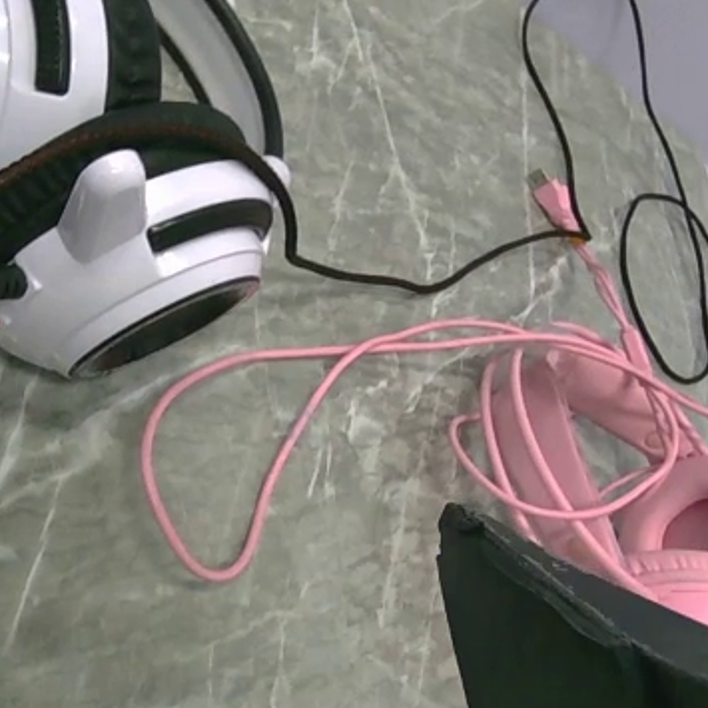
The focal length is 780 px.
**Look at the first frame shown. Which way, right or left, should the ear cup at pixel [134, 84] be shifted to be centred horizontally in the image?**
right

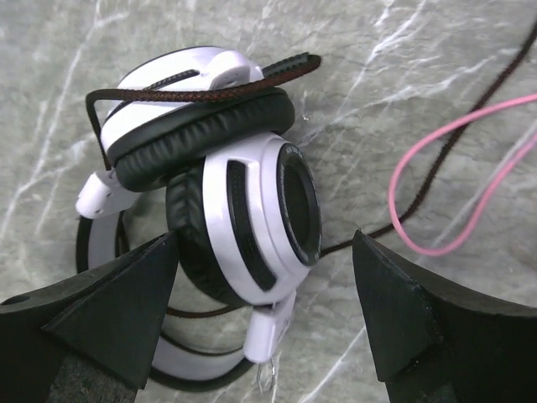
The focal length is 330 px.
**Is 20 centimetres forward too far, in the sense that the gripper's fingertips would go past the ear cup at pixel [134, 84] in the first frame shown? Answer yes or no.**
Yes

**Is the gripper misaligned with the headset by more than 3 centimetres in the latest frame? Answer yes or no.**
No

